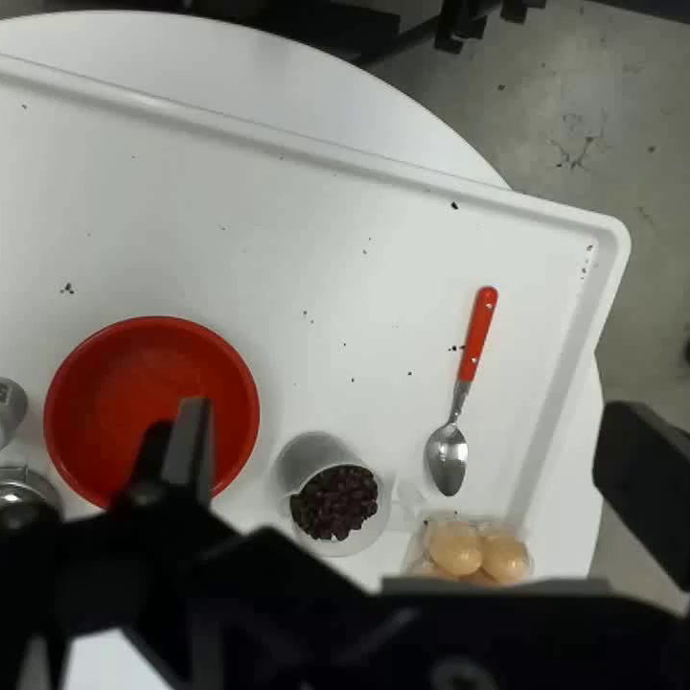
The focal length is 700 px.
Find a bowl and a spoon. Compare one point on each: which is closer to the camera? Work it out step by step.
Bowl: at (144, 383), depth ≈ 57.7 cm
Spoon: at (460, 393), depth ≈ 64.1 cm
Compare the depths: 57.7 < 64.1
Answer: bowl
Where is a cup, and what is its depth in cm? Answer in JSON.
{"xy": [318, 459], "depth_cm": 61.6}
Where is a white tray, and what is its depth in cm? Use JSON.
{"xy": [231, 239], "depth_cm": 56.9}
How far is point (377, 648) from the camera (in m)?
0.08
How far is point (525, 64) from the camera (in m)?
1.35
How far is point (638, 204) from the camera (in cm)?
147.7
